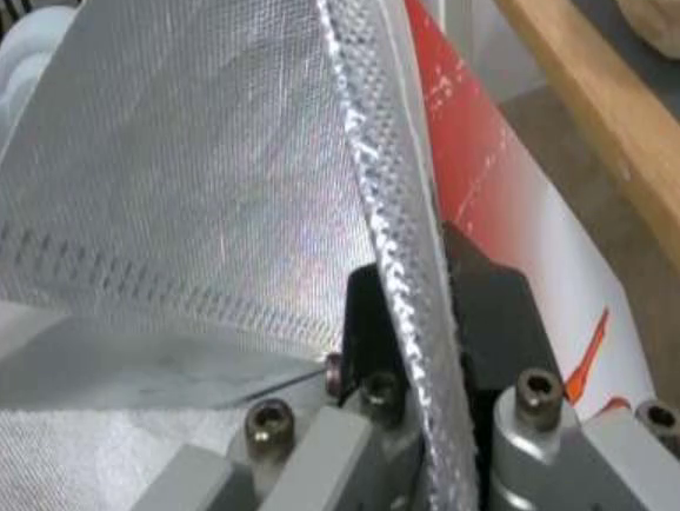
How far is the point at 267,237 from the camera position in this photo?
184 millimetres

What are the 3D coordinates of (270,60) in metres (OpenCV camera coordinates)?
(-0.019, -0.041, 0.159)

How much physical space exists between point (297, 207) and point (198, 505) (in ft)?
0.359

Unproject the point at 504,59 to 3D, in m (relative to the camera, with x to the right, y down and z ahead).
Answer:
(0.449, -0.399, 1.511)

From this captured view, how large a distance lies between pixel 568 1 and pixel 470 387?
0.368 m

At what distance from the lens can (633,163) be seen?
294 millimetres

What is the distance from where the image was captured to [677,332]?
1.041m

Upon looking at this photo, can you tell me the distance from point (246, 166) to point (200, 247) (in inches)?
0.97

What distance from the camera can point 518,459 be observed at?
8.9cm

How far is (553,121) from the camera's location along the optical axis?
4.748ft

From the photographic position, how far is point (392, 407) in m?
0.096

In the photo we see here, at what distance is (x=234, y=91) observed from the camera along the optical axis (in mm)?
163

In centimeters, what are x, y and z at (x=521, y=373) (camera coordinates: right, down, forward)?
(3.1, 1.5, 9.5)

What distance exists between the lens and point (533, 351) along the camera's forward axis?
0.340ft

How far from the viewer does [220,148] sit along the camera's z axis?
0.170m
